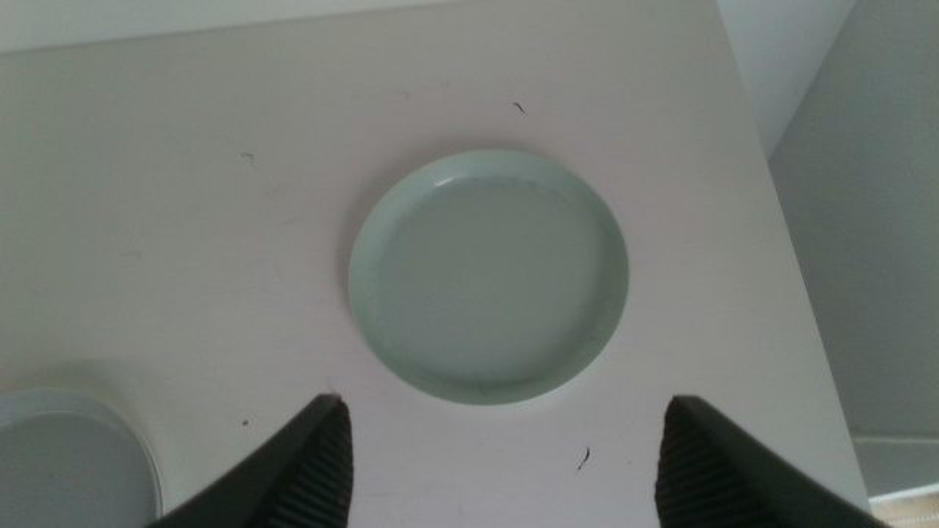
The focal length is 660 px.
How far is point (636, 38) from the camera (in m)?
0.542
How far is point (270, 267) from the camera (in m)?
0.484
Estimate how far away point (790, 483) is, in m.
0.086
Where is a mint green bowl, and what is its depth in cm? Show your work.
Pixel: (489, 275)
Opposite edges: (348, 277), (627, 277)
Size in pixels = 627 - 348 = 279 px
Physical size ≈ 18.8 cm
Distance from the camera = focal length * physical size / size in pixels = 660 * 18.8 / 279 = 44.5 cm
